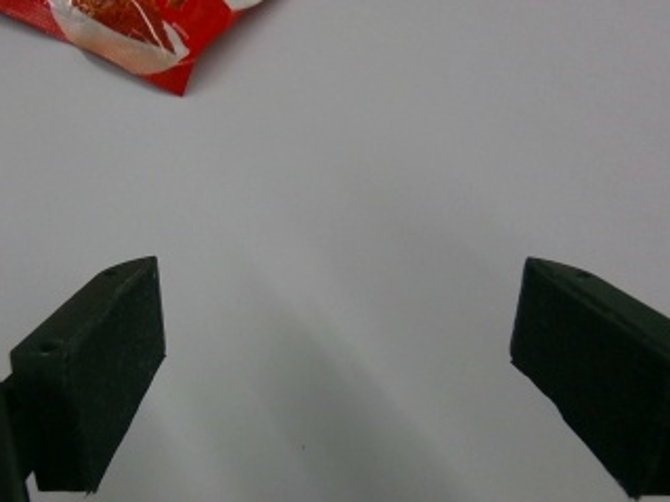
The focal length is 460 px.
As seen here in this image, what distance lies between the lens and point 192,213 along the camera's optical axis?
0.169m

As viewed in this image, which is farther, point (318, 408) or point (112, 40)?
point (112, 40)

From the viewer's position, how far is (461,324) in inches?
6.55

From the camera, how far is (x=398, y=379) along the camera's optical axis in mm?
151

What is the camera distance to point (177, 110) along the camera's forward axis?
0.195 meters

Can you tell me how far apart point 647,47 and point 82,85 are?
0.320 meters

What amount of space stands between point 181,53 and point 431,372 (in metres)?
0.173

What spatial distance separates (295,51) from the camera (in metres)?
0.231

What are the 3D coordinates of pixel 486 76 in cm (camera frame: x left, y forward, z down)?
(-7.9, 24.8, -9.2)

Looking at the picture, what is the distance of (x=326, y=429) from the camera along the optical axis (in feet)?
0.453

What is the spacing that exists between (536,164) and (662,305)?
0.077 metres

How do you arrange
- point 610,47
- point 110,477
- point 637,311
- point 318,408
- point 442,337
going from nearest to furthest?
point 637,311 < point 110,477 < point 318,408 < point 442,337 < point 610,47

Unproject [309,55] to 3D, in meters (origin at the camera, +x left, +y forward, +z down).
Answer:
(0.013, 0.231, -0.099)

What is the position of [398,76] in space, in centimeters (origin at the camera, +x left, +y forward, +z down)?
(-3.1, 23.5, -8.9)

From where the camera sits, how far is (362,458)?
0.445ft

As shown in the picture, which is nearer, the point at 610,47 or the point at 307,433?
the point at 307,433

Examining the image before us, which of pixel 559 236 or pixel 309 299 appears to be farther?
pixel 559 236

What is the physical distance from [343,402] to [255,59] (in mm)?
168

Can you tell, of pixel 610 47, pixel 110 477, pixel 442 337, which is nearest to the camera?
pixel 110 477

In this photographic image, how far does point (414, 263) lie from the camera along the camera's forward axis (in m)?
0.176

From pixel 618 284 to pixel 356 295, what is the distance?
108 millimetres

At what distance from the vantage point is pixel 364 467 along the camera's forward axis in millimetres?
135
